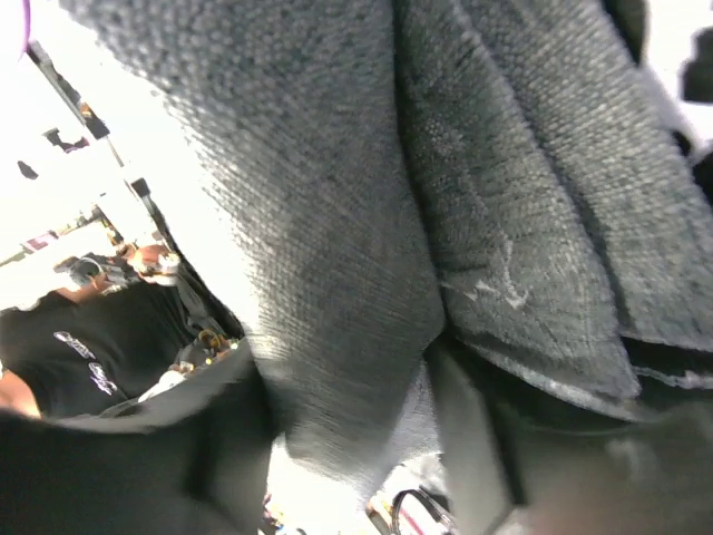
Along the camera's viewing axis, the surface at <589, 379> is 3.1 in out.
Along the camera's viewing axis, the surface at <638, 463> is 2.1 in out.
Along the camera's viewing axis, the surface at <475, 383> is 3.4 in out.
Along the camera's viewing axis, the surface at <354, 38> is 2.4 in out.
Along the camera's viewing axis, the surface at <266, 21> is 2.2 in out.
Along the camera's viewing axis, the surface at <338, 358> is 3.6 in out.
